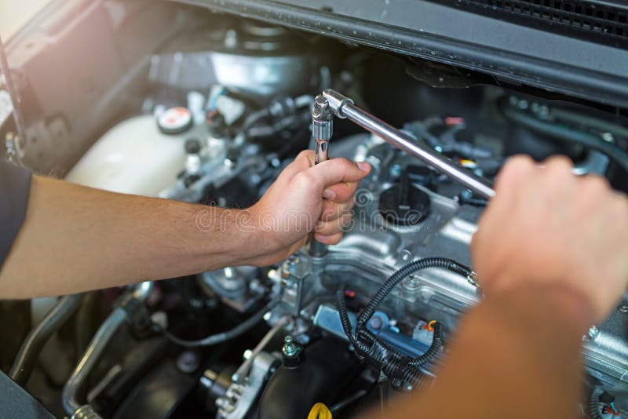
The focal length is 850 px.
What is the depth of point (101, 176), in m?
1.10
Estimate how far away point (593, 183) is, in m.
0.66
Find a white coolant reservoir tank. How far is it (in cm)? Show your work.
Location: (133, 158)
Edge pixels: (65, 177), (197, 133)
Apparent span = √((197 − 65)² + (177 − 133)²) = 139 px
Actual span ≈ 18.4 cm
Depth = focal length × actual span / apparent span = 850 × 18.4 / 139 = 112.5 cm
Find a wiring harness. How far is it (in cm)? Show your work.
Location: (381, 348)
Edge pixels: (374, 366), (434, 257)
Apparent span = √((434 − 374)² + (366 − 257)²) = 124 px
Actual span ≈ 12.0 cm
Depth = focal length × actual span / apparent span = 850 × 12.0 / 124 = 82.3 cm
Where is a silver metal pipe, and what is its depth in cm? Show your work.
Location: (407, 143)
Edge pixels: (323, 94), (494, 194)
Apparent span = √((494 − 323)² + (194 − 94)²) = 198 px
Actual span ≈ 18.3 cm
Depth = focal length × actual span / apparent span = 850 × 18.3 / 198 = 78.6 cm
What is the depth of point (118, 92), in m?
1.23
